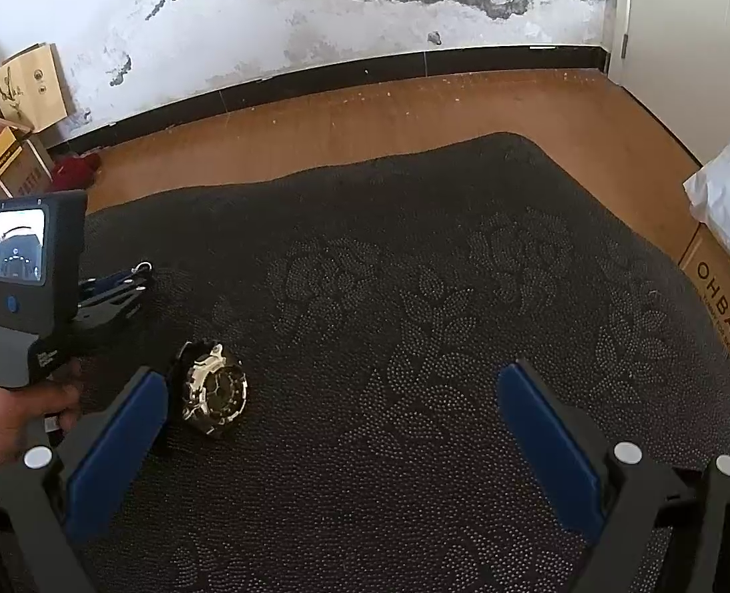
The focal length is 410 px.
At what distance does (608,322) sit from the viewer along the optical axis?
0.860 ft

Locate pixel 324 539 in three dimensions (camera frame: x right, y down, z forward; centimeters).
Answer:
(-2.1, 14.3, 20.7)

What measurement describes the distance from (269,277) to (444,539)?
23.5 centimetres

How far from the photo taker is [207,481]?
233 millimetres

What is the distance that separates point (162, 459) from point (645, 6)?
5.663 ft

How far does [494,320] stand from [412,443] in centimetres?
10.4

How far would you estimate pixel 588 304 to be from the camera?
0.274 meters

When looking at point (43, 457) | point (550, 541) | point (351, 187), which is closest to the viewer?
point (43, 457)

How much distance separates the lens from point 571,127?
3.724 ft

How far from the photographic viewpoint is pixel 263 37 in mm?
1218

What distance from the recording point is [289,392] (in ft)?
0.874

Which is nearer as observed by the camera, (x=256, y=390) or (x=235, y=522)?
(x=235, y=522)

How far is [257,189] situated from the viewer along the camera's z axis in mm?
398

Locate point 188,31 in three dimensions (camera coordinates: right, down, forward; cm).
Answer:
(-63.0, -94.6, 114.3)

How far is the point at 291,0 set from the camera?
1.116 metres

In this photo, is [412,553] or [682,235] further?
[682,235]

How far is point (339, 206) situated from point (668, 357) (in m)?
0.308

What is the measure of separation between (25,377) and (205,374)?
0.359 ft

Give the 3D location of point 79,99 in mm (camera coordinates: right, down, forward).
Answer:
(-1197, -801, 1252)

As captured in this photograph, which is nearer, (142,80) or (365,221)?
(365,221)

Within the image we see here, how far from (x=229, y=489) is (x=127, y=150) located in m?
1.647

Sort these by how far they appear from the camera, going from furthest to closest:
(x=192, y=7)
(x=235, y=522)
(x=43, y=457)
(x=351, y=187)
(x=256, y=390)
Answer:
(x=192, y=7) > (x=351, y=187) > (x=256, y=390) > (x=235, y=522) > (x=43, y=457)

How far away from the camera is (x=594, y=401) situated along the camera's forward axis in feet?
0.760
